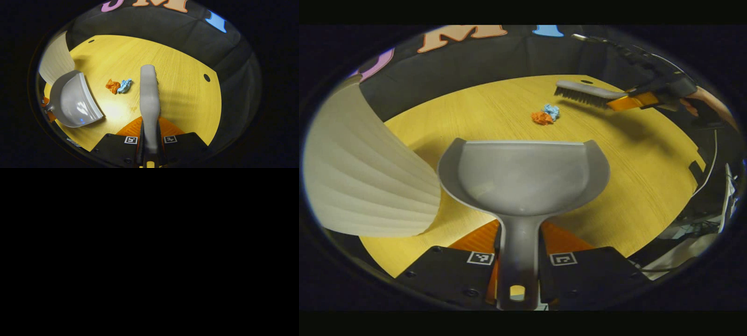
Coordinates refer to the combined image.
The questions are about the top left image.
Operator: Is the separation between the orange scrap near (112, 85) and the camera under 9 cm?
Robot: No
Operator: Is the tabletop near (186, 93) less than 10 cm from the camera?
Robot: No
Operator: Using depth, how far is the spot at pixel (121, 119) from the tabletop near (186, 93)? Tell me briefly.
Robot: It comes to 22.1 cm.
